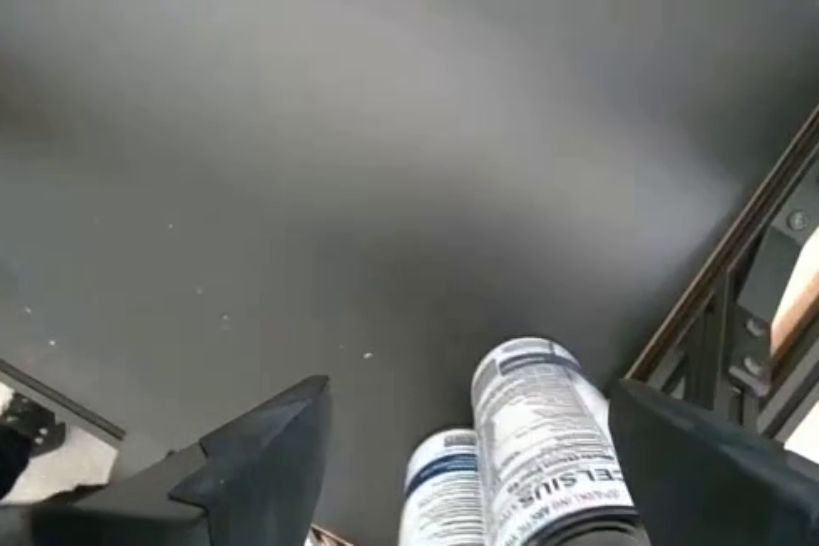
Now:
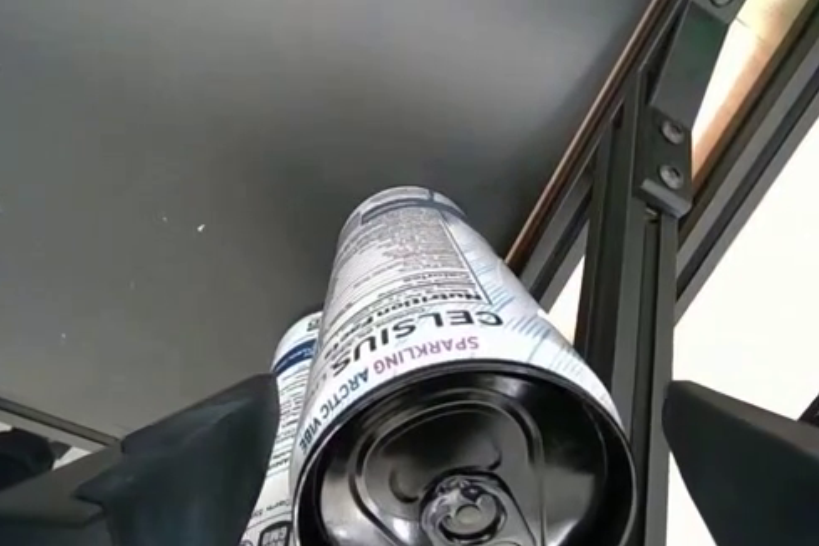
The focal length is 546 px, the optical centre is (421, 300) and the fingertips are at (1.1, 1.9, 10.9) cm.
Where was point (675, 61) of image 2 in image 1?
[757, 271]
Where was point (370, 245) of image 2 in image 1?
[518, 399]
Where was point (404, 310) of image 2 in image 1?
[564, 465]
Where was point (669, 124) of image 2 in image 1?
[752, 321]
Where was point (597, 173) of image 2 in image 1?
[691, 345]
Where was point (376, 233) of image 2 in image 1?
[519, 388]
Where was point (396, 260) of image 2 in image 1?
[545, 419]
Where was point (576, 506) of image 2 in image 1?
out of view
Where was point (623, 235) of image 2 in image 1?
[713, 399]
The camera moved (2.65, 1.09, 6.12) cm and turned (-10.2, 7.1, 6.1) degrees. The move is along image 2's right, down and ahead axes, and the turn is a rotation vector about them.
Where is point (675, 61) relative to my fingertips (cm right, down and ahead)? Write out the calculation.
Same point in image 1: (757, 271)
Lens distortion: small
Corrected for the turn = (757, 271) rotated by (10.2, -7.1, -6.1) degrees = (669, 145)
Parallax in y = 145 − 61 = 84 px
Pixels from centre = 145 − 300 = -155 px
Depth = (focal length × move down − pixels from centre × move ahead) ÷ parallax = (546 × 1.09 − (-155) × 6.12) ÷ 84 = (595.14 − (-948.6)) ÷ 84 = 1543.74 ÷ 84 = 18.4 cm
Right of the camera = (x − centre x) × depth ÷ focal length = (675 − 421) × 18.4 ÷ 546 = 8.6 cm
Down from the camera = (y − centre y) × depth ÷ focal length = (61 − 300) × 18.4 ÷ 546 = -8.1 cm
Offset = (right, down, depth) − fingertips = (8.6, -8.1, 18.4) − (1.1, 1.9, 10.9) = (7.5, -10.0, 7.5) cm
Would closing now pinch that exact spot? no
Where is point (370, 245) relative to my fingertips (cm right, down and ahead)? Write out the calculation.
Same point in image 1: (518, 399)
Lens distortion: small
Corrected for the turn = (518, 399) rotated by (10.2, -7.1, -6.1) degrees = (453, 293)
Parallax in x = 453 − 370 = 83 px
Pixels from centre = 453 − 421 = 32 px
Depth = (focal length × move right − pixels from centre × move ahead) ÷ parallax = (546 × 2.65 − 32 × 6.12) ÷ 83 = (1446.9 − 195.84) ÷ 83 = 1251.06 ÷ 83 = 15.1 cm
Right of the camera = (x − centre x) × depth ÷ focal length = (370 − 421) × 15.1 ÷ 546 = -1.4 cm
Down from the camera = (y − centre y) × depth ÷ focal length = (245 − 300) × 15.1 ÷ 546 = -1.5 cm
Offset = (right, down, depth) − fingertips = (-1.4, -1.5, 15.1) − (1.1, 1.9, 10.9) = (-2.5, -3.4, 4.2) cm
Would closing now pinch that exact spot? no
